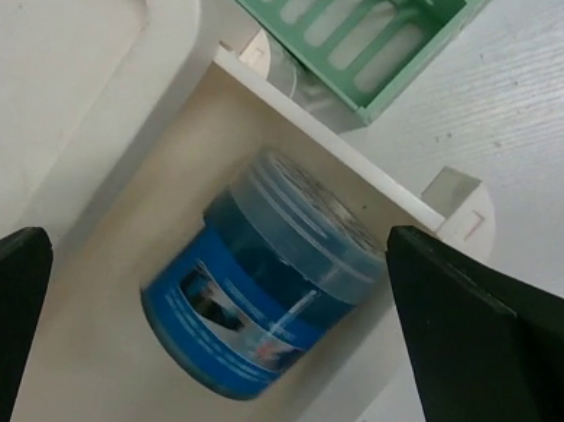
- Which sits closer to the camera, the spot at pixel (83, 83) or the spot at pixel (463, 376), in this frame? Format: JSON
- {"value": "spot at pixel (463, 376)"}
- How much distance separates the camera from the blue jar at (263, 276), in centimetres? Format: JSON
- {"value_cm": 18.2}
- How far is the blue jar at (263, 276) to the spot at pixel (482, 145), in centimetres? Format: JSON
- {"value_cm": 25.2}
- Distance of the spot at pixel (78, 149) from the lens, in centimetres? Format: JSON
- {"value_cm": 16.7}
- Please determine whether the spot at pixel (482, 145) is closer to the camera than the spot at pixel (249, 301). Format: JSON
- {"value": false}
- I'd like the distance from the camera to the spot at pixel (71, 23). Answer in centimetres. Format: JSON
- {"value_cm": 16.7}
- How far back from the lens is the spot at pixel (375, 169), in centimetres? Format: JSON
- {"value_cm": 18.0}
